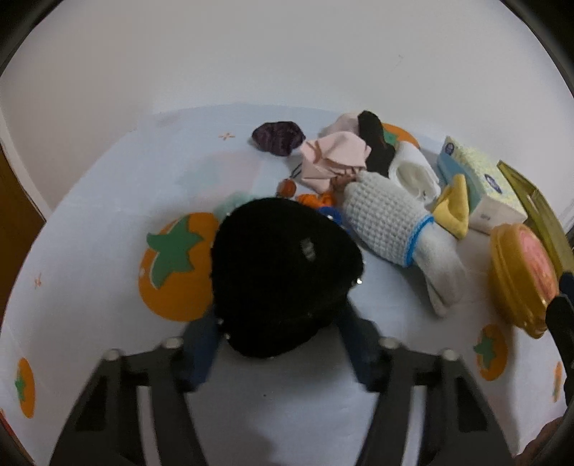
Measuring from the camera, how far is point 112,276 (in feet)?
0.43

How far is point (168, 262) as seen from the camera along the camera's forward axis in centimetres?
14.4

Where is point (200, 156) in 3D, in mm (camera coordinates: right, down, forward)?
(-94, -99, 226)

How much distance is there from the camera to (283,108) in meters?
0.32

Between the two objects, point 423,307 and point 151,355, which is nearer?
point 151,355

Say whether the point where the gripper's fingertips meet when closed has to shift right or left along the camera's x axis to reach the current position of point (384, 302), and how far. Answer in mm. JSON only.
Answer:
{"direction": "right", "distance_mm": 69}

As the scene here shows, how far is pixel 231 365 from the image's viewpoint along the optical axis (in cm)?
10.7

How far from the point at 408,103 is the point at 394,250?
1.053 feet

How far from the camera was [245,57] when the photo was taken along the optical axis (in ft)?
0.84

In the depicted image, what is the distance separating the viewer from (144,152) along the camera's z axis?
0.24 meters

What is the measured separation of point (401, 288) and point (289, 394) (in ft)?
0.34

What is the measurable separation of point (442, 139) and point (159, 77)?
56.0 centimetres

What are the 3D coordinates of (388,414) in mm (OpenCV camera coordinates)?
(29, 47, 42)

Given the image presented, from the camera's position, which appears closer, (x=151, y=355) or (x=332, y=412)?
(x=151, y=355)

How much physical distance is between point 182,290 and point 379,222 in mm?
136

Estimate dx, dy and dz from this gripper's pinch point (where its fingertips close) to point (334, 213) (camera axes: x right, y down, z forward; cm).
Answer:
(3.7, -5.6, 2.1)

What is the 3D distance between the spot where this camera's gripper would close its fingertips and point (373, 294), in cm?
6.2

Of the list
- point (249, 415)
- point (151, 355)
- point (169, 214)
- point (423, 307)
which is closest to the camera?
point (151, 355)

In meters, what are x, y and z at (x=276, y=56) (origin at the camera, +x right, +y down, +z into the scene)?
(-0.009, -0.296, 0.253)

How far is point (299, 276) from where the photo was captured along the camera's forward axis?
0.09m

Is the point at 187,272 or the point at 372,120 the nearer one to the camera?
the point at 187,272

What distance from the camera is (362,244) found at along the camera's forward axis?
6.23 inches

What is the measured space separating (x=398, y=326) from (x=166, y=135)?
35.5 cm

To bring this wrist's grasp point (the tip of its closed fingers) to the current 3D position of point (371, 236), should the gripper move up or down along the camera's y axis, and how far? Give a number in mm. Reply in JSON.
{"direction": "up", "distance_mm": 40}

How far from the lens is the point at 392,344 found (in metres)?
0.07

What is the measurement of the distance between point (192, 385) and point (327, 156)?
0.566 ft

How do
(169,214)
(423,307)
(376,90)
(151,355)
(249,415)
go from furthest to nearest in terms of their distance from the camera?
(376,90)
(169,214)
(423,307)
(249,415)
(151,355)
